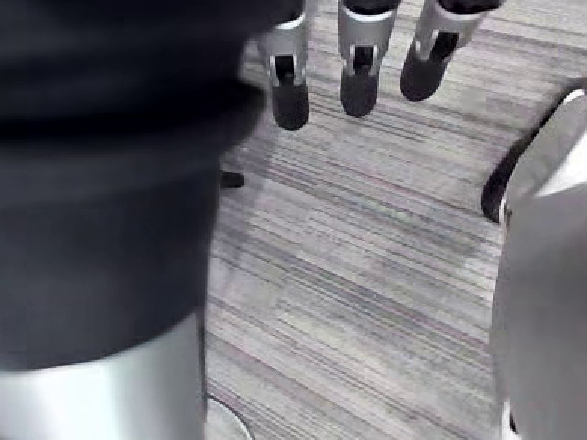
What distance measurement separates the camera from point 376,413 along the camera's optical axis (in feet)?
2.126

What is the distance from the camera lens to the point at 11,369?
2.71 inches

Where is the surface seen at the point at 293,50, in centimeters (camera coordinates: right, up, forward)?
(0.0, 5.2, 13.7)

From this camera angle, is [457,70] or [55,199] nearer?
[55,199]

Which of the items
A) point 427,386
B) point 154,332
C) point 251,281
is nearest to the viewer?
point 154,332

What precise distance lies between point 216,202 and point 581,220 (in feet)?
0.555

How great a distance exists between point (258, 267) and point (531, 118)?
43.6 cm

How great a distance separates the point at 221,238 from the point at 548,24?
546 mm

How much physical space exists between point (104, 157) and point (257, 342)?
0.703m

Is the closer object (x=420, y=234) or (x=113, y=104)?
(x=113, y=104)

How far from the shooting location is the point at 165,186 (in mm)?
61

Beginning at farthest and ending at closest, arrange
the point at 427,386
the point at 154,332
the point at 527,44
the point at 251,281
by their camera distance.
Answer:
the point at 251,281 > the point at 427,386 > the point at 527,44 > the point at 154,332

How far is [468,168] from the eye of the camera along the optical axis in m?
0.583

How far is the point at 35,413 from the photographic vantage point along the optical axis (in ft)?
0.234

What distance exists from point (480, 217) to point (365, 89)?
0.464 meters

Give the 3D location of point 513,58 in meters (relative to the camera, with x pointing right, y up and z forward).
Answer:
(0.272, 0.201, 0.552)

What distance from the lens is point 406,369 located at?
62.8 centimetres

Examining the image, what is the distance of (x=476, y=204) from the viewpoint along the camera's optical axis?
0.582m

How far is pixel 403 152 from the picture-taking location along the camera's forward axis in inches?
24.47

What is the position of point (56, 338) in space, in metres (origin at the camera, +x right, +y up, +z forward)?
(-0.034, -0.017, 0.067)

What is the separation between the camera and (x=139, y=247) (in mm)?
65

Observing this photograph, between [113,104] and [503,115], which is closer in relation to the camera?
[113,104]

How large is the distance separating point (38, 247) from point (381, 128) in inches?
24.04
